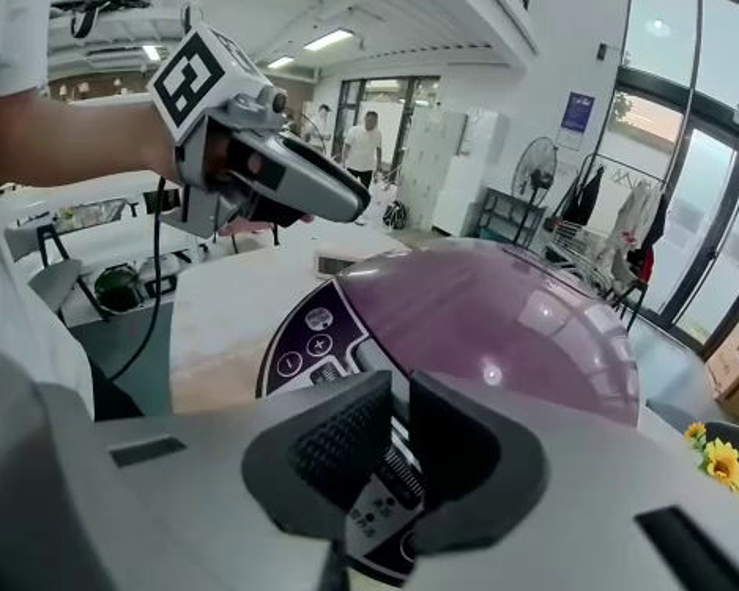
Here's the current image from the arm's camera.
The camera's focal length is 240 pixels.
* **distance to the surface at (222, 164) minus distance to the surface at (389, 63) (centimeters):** -309
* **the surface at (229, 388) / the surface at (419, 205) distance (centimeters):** 350
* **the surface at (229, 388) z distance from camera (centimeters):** 31
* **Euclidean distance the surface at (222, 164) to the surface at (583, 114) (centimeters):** 335
